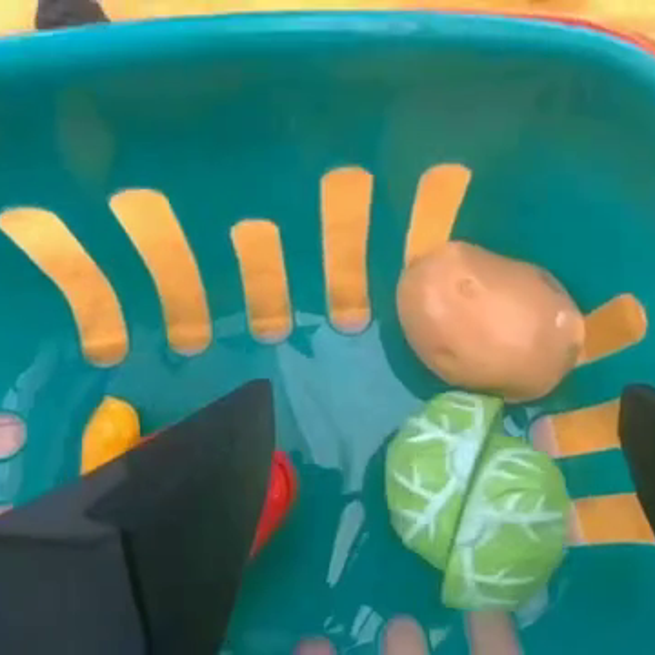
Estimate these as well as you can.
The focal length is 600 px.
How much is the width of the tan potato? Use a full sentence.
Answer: A gripper closing on the tan potato needs an opening of about 1.6 inches.
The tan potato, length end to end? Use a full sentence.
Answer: The longest visible dimension of the tan potato is 2.4 inches.
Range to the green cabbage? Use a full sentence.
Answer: The depth at the green cabbage is 6.3 inches.
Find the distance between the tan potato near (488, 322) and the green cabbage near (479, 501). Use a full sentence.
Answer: The segment joining the tan potato and the green cabbage has a length of 2.0 inches.
